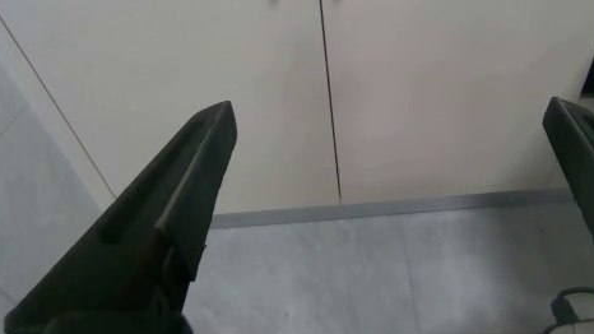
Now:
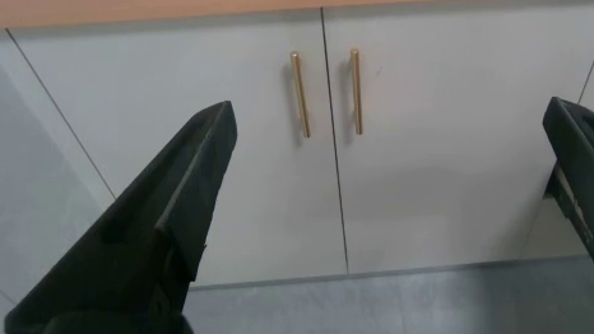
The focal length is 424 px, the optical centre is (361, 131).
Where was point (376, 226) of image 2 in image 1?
[375, 134]
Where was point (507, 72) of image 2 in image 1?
out of view
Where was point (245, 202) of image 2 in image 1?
[210, 90]
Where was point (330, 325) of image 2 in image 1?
[320, 269]
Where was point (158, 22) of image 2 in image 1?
out of view
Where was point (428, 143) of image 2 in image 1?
[441, 2]
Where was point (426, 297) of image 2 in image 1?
[434, 238]
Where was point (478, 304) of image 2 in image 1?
[496, 245]
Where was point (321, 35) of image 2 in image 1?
out of view
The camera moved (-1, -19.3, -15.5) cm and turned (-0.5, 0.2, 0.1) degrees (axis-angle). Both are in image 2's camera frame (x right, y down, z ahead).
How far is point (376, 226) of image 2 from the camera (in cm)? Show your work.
In image 1: (375, 134)
Lens distortion: small
Without the rotation = (375, 134) rotated by (0.5, -0.2, -0.1) degrees = (374, 130)
Shift in y = 130 − 226 = -96 px
Pixels from centre = 130 − 131 = -1 px
Depth = (focal length × move down − pixels from centre × move ahead) ÷ shift = (424 × (-19.3) − (-1) × (-15.5)) ÷ (-96) = (-8183.2 − 15.5) ÷ (-96) = -8198.7 ÷ (-96) = 85.4 cm
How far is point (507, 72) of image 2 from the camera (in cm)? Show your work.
In image 1: out of view, so can't triangulate
Estimated depth ≈ 61.8 cm
